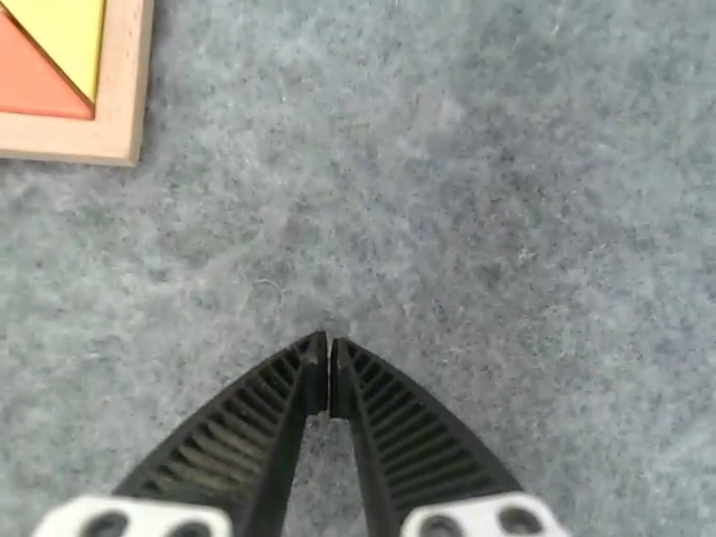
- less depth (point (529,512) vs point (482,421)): Point (529,512)
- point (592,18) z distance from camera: 152 millimetres
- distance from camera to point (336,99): 142 millimetres
